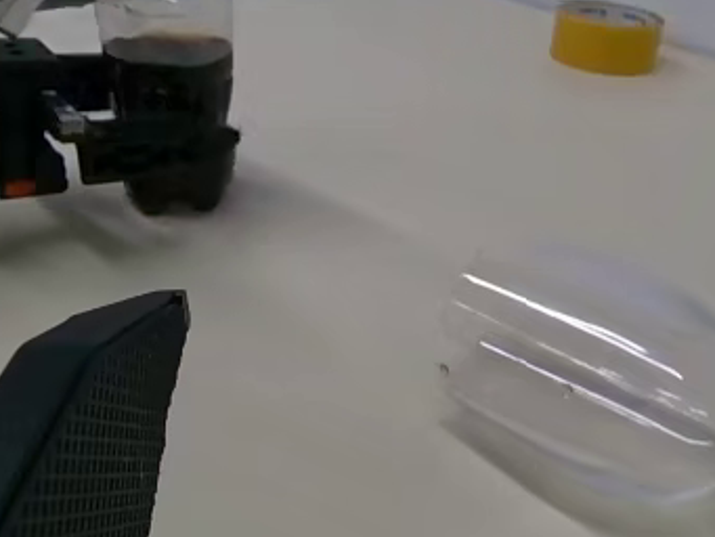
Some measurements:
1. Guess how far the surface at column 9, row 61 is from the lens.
336 mm
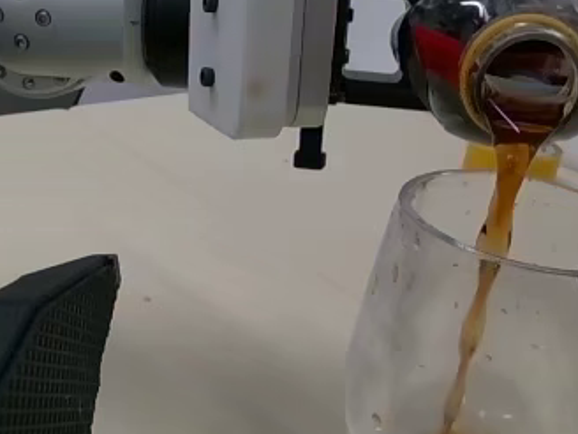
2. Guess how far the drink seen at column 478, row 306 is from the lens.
158 mm
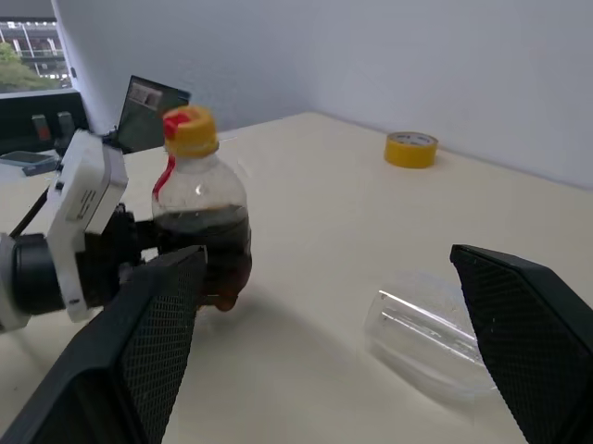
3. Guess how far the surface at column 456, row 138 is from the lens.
666 mm
